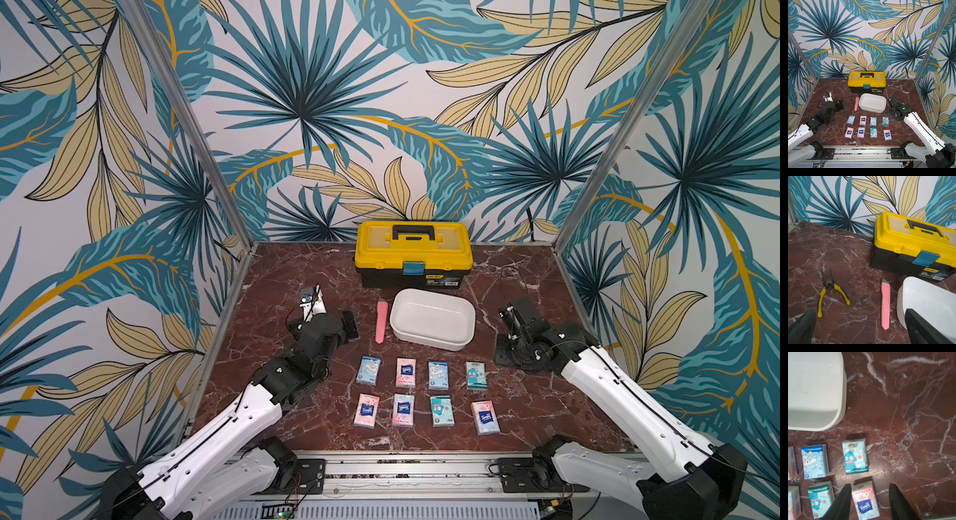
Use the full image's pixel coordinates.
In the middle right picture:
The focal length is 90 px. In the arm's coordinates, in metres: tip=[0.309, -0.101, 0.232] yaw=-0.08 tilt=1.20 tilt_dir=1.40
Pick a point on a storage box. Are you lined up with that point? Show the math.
Storage box: at (936, 304)
Spot straight below the gripper: (840, 335)
Error right in the picture: about 0.355 m
Error up in the picture: about 0.097 m
Picture right, in the arm's axes = (cos(yaw), sin(yaw)) = (cos(-0.08), sin(-0.08)) = (0.997, -0.080)
Picture up, in the arm's axes = (-sin(yaw), cos(yaw)) = (0.080, 0.997)
Move = error right * picture right + error up * picture up = 0.355 * (0.997, -0.080) + 0.097 * (0.080, 0.997) = (0.362, 0.068) m
Target = tip + move = (0.309, -0.101) + (0.362, 0.068) = (0.671, -0.033) m
Distance to move = sqrt(0.362^2 + 0.068^2) = 0.368 m
Lined up (within 0.02 m)? 0.368 >= 0.02, so no
